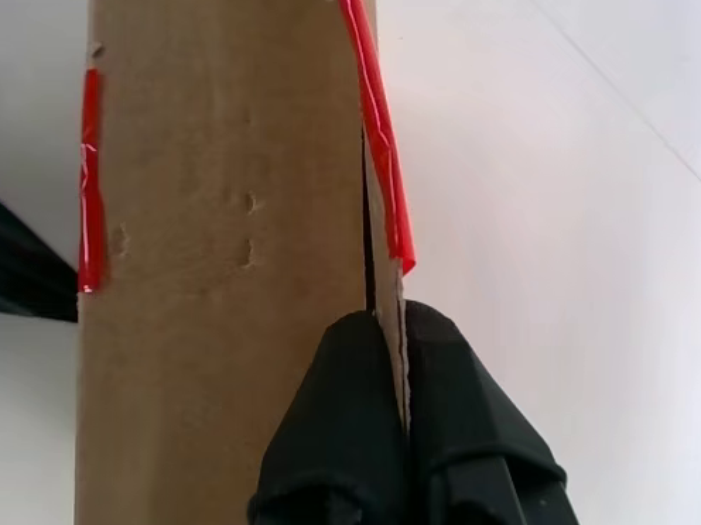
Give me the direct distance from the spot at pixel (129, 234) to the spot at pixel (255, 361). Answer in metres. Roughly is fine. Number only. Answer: 0.04
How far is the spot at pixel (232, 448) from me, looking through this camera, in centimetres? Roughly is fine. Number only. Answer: 9
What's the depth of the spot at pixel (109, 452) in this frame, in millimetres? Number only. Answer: 97
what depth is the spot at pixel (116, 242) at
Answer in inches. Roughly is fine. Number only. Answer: 4
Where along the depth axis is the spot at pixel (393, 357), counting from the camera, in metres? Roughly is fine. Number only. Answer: 0.07
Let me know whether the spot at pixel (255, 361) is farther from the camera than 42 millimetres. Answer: Yes
